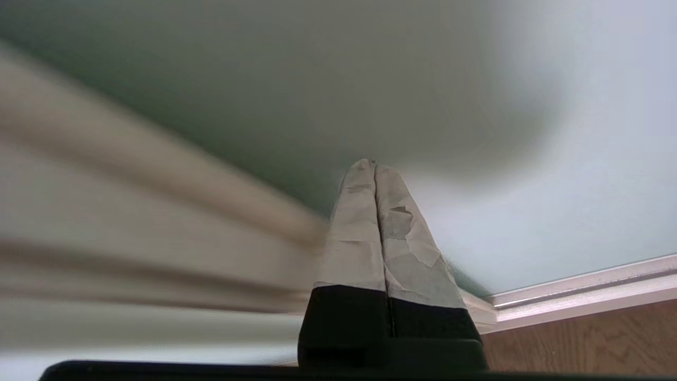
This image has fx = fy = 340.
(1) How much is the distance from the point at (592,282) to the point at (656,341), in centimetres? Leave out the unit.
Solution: 13
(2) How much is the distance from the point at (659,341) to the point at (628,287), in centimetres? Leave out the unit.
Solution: 11
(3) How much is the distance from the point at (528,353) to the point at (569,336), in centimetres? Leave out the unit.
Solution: 7
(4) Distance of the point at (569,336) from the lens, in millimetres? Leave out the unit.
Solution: 565
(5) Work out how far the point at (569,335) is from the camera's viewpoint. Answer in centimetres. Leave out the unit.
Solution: 57
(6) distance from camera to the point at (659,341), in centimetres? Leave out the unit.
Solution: 51
